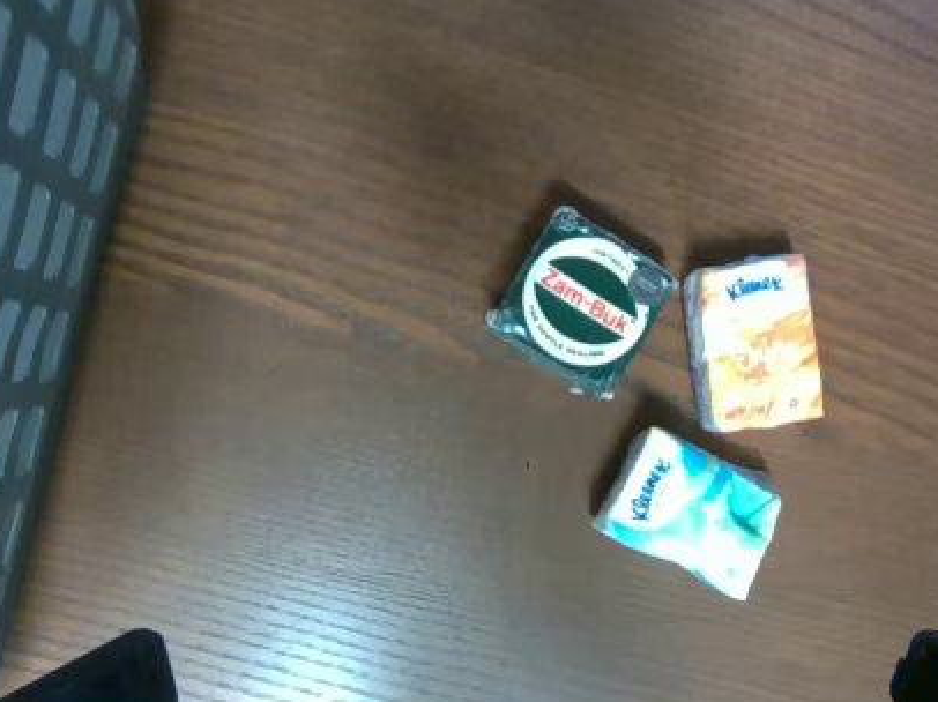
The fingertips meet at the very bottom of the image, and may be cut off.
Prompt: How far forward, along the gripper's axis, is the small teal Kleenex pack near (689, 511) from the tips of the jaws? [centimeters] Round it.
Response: That'd be 20 centimeters.

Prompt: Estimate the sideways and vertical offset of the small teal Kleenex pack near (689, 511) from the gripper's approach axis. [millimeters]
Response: Shift 70 millimeters right and 108 millimeters down.

